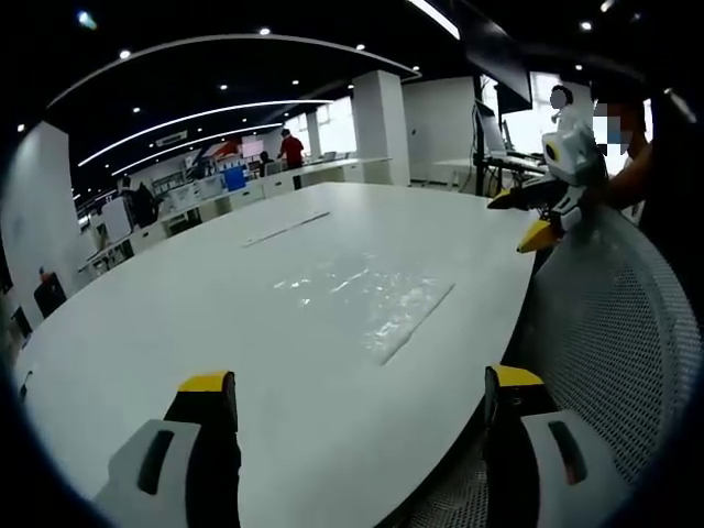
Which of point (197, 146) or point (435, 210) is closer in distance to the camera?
point (435, 210)

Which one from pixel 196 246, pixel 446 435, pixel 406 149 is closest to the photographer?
pixel 446 435

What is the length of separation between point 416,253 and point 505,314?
0.207 metres

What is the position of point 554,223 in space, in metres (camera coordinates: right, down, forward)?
(0.230, -0.048, 0.196)

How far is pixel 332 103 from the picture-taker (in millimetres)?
5024

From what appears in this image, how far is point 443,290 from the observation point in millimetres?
312

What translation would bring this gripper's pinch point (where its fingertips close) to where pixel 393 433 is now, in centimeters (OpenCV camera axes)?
(3.1, 8.5, 2.5)

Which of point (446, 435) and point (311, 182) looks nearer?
point (446, 435)

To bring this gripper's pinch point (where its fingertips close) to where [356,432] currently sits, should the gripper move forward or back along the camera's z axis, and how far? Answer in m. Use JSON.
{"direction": "forward", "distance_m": 0.030}

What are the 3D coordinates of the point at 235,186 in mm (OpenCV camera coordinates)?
(-1325, -853, 2181)

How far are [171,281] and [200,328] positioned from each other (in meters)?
0.278

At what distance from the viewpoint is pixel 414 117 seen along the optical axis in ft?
13.967

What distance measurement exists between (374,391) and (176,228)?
14.655 ft

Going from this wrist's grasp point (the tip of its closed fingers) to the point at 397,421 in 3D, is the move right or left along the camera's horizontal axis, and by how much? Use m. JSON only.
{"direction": "right", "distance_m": 0.036}

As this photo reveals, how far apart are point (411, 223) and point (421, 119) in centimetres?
487.0

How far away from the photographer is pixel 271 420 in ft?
0.540

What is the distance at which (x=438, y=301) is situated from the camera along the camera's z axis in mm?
292

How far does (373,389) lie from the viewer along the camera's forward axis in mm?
192

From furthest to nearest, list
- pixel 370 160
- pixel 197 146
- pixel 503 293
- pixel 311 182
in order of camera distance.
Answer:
pixel 197 146, pixel 370 160, pixel 311 182, pixel 503 293

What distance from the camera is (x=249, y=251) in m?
0.527

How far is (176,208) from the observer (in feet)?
5.748

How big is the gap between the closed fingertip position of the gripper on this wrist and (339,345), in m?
0.129

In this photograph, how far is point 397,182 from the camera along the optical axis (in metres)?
4.114

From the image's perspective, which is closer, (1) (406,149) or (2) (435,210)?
(2) (435,210)

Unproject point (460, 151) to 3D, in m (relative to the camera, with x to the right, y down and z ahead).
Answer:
(2.042, -2.264, 3.919)

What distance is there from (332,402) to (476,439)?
0.435 ft

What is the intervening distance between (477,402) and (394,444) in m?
0.082
